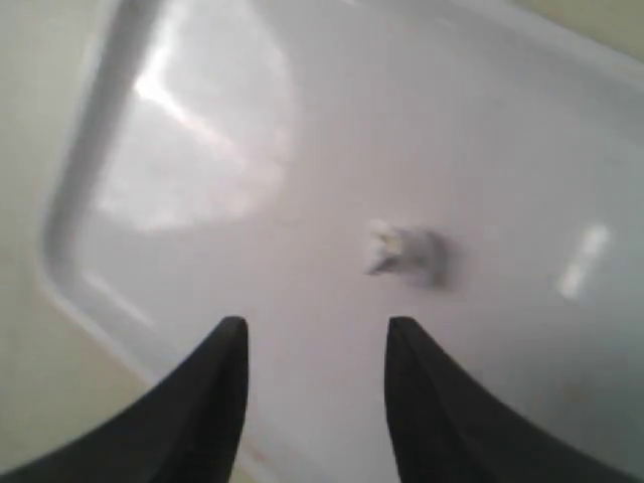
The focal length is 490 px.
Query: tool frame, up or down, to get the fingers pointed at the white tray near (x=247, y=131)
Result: up
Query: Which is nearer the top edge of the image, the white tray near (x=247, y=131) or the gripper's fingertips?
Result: the white tray near (x=247, y=131)
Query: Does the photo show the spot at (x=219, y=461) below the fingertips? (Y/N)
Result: Y
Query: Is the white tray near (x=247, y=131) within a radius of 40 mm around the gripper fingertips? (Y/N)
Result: N
